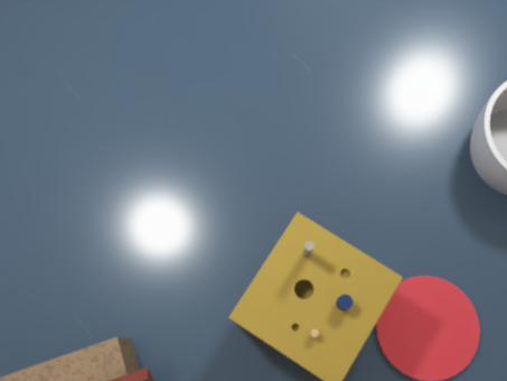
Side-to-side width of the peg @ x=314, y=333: 0.006 meters
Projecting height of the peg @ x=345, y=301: 0.012 meters
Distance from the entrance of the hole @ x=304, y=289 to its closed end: 0.015 meters
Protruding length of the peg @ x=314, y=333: 0.007 meters
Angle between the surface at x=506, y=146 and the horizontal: 0°
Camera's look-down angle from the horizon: 73°
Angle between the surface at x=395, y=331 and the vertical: 90°
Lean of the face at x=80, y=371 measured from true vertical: 90°
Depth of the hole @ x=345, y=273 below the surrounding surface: 0.004 meters
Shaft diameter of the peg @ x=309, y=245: 0.006 meters
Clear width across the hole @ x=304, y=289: 0.014 meters
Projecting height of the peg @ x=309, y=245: 0.031 meters
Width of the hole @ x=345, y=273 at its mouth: 0.007 meters
